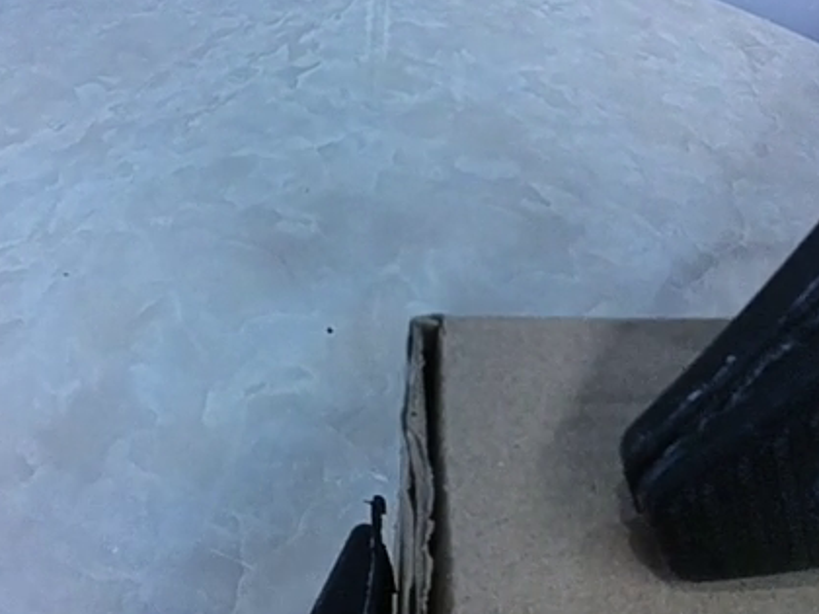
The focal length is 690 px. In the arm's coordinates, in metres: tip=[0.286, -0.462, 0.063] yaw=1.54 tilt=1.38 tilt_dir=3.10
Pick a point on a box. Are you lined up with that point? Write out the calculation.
Box: at (529, 572)
Going straight down, the gripper lands at: (425, 548)
Offset right in the picture ~ 0.007 m
Offset up in the picture ~ -0.018 m
Picture right, in the arm's axes = (cos(yaw), sin(yaw)) = (cos(1.54), sin(1.54)) = (0.031, 1.000)
Picture up, in the arm's axes = (-sin(yaw), cos(yaw)) = (-1.000, 0.031)
Move = offset right * picture right + offset up * picture up = 0.007 * (0.031, 1.000) + (-0.018) * (-1.000, 0.031) = (0.018, 0.006) m
Target = tip + move = (0.286, -0.462) + (0.018, 0.006) = (0.304, -0.456) m
Length of the move = sqrt(0.018**2 + 0.006**2) = 0.019 m
Lined up (within 0.02 m)? 0.019 < 0.02, so yes
